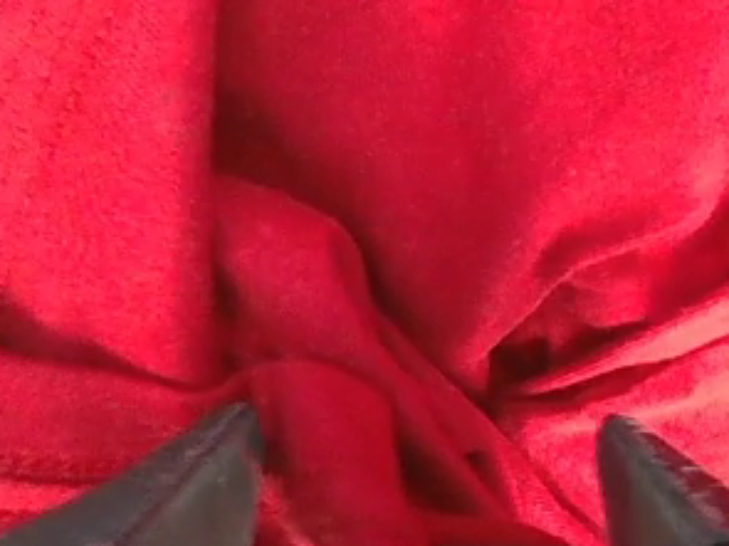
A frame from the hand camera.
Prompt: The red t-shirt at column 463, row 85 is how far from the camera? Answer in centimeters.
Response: Approximately 14.1 centimeters.

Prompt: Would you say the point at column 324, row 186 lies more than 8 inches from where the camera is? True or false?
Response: false

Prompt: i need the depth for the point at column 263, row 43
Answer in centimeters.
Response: Close to 13.7 centimeters.

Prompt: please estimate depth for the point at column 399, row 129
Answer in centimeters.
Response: Approximately 14.5 centimeters.

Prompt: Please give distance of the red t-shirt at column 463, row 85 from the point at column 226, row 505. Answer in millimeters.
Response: Straight line: 68 millimeters.

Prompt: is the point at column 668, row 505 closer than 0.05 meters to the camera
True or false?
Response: false

